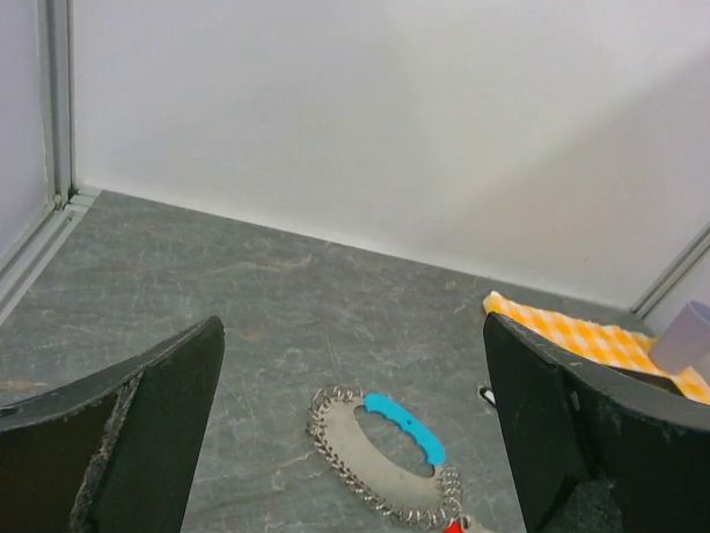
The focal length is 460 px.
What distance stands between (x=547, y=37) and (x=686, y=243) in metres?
0.572

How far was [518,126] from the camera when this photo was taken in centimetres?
76.0

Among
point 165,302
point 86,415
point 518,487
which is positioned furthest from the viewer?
point 165,302

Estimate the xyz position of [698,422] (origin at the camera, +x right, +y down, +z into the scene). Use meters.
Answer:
(0.053, 0.024, 0.068)

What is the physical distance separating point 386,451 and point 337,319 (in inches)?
8.25

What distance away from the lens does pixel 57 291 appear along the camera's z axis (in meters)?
0.535

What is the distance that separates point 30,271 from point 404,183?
566mm

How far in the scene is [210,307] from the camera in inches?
23.40

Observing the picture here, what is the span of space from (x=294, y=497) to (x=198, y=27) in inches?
24.06

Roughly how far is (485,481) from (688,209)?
73.1cm

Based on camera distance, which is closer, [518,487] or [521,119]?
[518,487]

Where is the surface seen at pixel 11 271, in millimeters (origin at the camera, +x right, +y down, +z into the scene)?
(-419, 6, 550)

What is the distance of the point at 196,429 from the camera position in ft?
0.406

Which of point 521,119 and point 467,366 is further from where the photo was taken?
point 521,119

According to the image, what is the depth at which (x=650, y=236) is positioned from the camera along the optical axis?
924 millimetres

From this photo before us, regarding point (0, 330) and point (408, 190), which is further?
point (408, 190)

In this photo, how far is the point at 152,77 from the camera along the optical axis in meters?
0.663

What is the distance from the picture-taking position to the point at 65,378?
453mm

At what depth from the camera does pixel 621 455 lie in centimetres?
7.2

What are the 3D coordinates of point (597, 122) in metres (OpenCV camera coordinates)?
(0.413, -0.246, 0.767)

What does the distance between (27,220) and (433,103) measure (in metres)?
0.631

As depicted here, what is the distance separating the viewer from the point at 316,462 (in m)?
0.468

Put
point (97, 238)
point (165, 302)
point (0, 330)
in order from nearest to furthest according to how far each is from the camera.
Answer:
point (0, 330)
point (165, 302)
point (97, 238)
